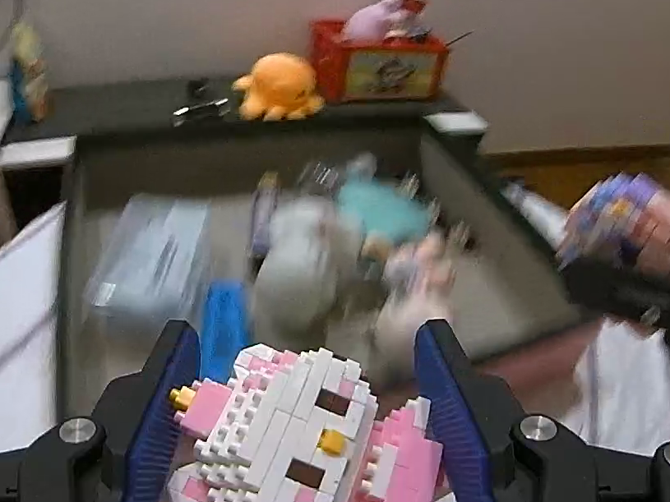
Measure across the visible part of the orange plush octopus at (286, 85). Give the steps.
Actual span ~ 16.6 cm
Endpoints: (245, 96), (314, 79)
Apparent span = sqrt((314 - 245)**2 + (96 - 79)**2) = 71 px
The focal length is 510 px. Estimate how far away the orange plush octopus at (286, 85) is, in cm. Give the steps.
Depth = focal length * actual span / apparent span = 510 * 16.6 / 71 = 119.2 cm
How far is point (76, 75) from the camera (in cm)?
123.4
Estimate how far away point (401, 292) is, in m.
0.26
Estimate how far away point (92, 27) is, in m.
1.18
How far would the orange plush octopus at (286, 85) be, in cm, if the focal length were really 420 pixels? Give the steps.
Depth = focal length * actual span / apparent span = 420 * 16.6 / 71 = 98.2 cm
